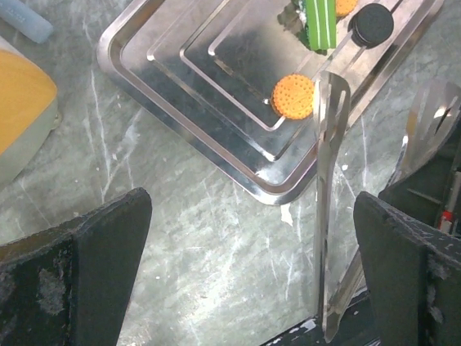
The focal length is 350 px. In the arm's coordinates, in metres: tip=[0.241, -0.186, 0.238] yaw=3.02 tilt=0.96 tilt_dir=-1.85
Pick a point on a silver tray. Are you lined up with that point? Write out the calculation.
Silver tray: at (198, 47)
Going straight down, the gripper lands at: (213, 180)
Error right in the image ≈ -0.019 m
Error up in the image ≈ 0.142 m
Image right, in the arm's axes = (cos(yaw), sin(yaw)) = (cos(3.02), sin(3.02)) = (-0.993, 0.121)
Image up, in the arm's axes = (-sin(yaw), cos(yaw)) = (-0.121, -0.993)
Move = error right * image right + error up * image up = -0.019 * (-0.993, 0.121) + 0.142 * (-0.121, -0.993) = (0.002, -0.143) m
Target = tip + move = (0.241, -0.186) + (0.002, -0.143) = (0.243, -0.329) m
Length of the move = sqrt(0.002^2 + (-0.143)^2) = 0.143 m
Lined up (within 0.02 m)? 0.143 >= 0.02, so no
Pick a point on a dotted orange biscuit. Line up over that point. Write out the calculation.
Dotted orange biscuit: at (293, 90)
Going straight down, the gripper lands at: (213, 180)
Error right in the image ≈ 0.083 m
Error up in the image ≈ 0.098 m
Image right, in the arm's axes = (cos(yaw), sin(yaw)) = (cos(3.02), sin(3.02)) = (-0.993, 0.121)
Image up, in the arm's axes = (-sin(yaw), cos(yaw)) = (-0.121, -0.993)
Move = error right * image right + error up * image up = 0.083 * (-0.993, 0.121) + 0.098 * (-0.121, -0.993) = (-0.094, -0.087) m
Target = tip + move = (0.241, -0.186) + (-0.094, -0.087) = (0.147, -0.273) m
Length of the move = sqrt((-0.094)^2 + (-0.087)^2) = 0.128 m
Lined up to begin with (within 0.02 m)? 0.128 >= 0.02, so no
